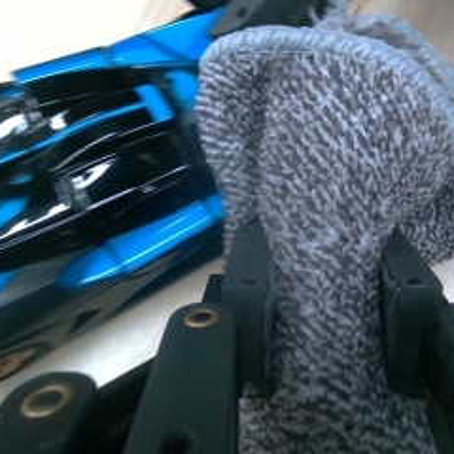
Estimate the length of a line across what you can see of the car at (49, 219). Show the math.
Real size ≈ 6.4 cm
Endpoints: (7, 83), (83, 330)
Size in the image = sqrt((83 - 7)^2 + (330 - 83)^2) = 258 px
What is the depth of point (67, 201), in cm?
9.2
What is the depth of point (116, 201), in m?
0.095
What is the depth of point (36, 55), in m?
0.138
